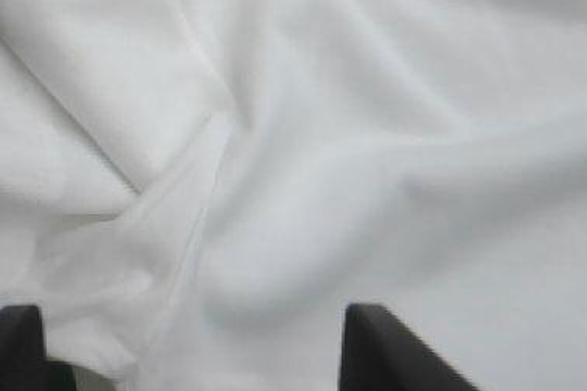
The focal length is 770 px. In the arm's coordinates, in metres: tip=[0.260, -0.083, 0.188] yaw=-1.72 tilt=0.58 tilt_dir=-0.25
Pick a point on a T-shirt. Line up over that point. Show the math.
T-shirt: at (303, 70)
Spot straight below the gripper: (178, 344)
Offset right in the image ≈ 0.042 m
Offset up in the image ≈ 0.084 m
Image right, in the arm's axes = (cos(yaw), sin(yaw)) = (cos(-1.72), sin(-1.72)) = (-0.149, -0.989)
Image up, in the arm's axes = (-sin(yaw), cos(yaw)) = (0.989, -0.149)
Move = offset right × image right + offset up × image up = 0.042 × (-0.149, -0.989) + 0.084 × (0.989, -0.149) = (0.077, -0.054) m
Goal = tip + move = (0.260, -0.083) + (0.077, -0.054) = (0.337, -0.137) m
Length of the move = √(0.077² + (-0.054)²) = 0.094 m
Already lined up (within 0.02 m)? 0.094 ≥ 0.02, so no
